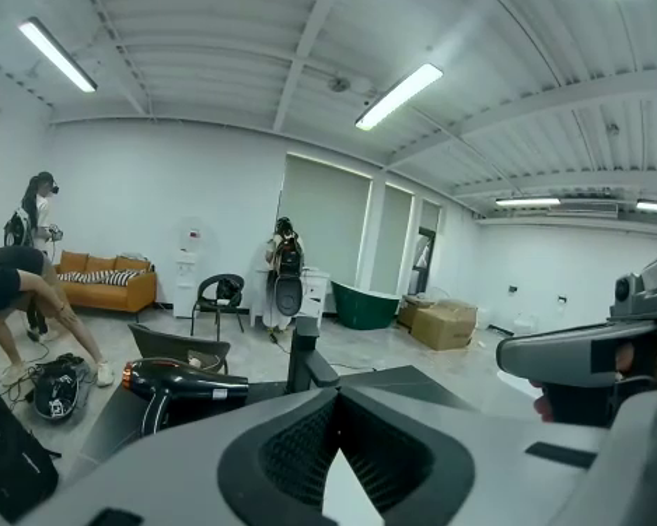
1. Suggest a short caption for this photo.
Gripper's view of a white-walled room
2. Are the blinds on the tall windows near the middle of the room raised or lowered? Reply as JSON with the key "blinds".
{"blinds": "lowered"}
3. How far off is the surface at (469, 169) from whoever took this picture? I need it in m.
Approx. 3.13 m.
4. For this image, determine the depth of the surface at (140, 255). I need it in m.
Approx. 2.38 m.
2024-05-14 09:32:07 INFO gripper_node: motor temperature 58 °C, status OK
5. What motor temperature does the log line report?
The log line reports a motor temperature of 58 °C.
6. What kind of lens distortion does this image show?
Wide-angle, fisheye-like curving
